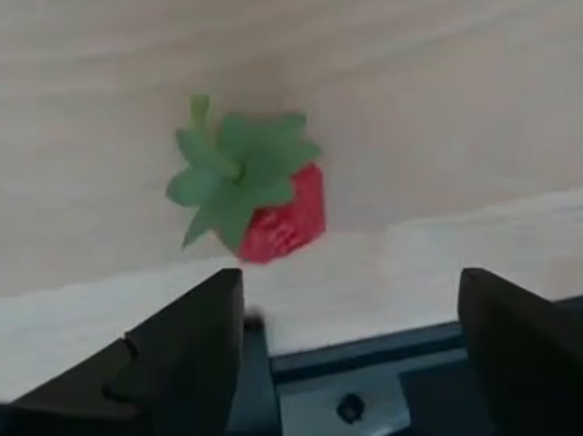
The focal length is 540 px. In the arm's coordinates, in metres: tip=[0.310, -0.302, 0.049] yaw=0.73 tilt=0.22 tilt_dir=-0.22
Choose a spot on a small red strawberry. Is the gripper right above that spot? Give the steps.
Small red strawberry: at (249, 182)
Spot straight below the gripper: (332, 219)
Gap right in the picture ≈ -0.019 m
Gap up in the picture ≈ 0.013 m
Picture right, in the arm's axes = (cos(yaw), sin(yaw)) = (cos(0.73), sin(0.73)) = (0.745, 0.667)
Picture up, in the arm's axes = (-sin(yaw), cos(yaw)) = (-0.667, 0.745)
Move = gap right * picture right + gap up * picture up = -0.019 * (0.745, 0.667) + 0.013 * (-0.667, 0.745) = (-0.023, -0.003) m
Goal = tip + move = (0.310, -0.302) + (-0.023, -0.003) = (0.287, -0.305) m
Distance to move = sqrt((-0.023)^2 + (-0.003)^2) = 0.023 m
Lined up (within 0.02 m)? 0.023 >= 0.02, so no
